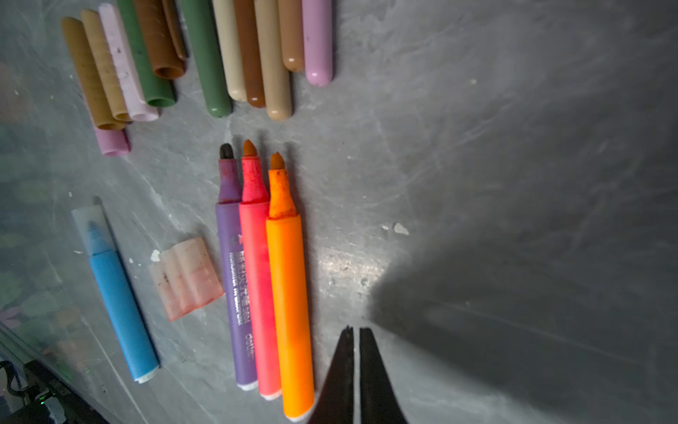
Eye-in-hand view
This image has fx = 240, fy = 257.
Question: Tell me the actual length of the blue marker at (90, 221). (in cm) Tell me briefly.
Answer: Roughly 13.2 centimeters at its longest.

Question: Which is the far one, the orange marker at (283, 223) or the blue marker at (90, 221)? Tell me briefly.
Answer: Looks like the blue marker.

